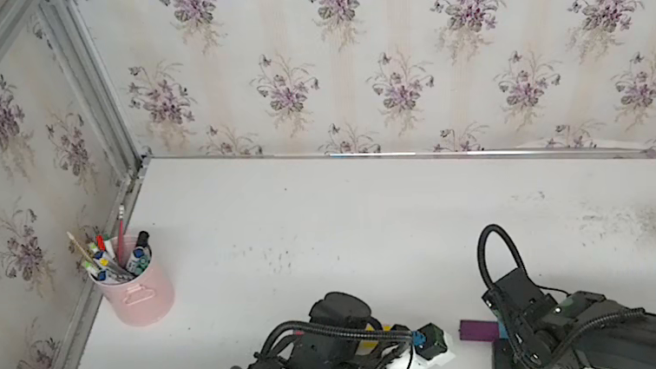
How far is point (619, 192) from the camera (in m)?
1.19
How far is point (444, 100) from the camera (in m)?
1.19
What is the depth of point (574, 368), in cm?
68.1
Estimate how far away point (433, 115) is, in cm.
121.4
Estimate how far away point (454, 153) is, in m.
1.28
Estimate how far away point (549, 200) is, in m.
1.18
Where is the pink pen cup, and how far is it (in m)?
(145, 299), 0.948 m
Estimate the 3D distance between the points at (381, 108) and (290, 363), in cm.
62.7
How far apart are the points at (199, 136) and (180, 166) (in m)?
0.07
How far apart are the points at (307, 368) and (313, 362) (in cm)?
1.1
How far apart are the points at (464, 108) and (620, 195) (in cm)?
33.6
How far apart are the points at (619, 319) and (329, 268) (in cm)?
57.3
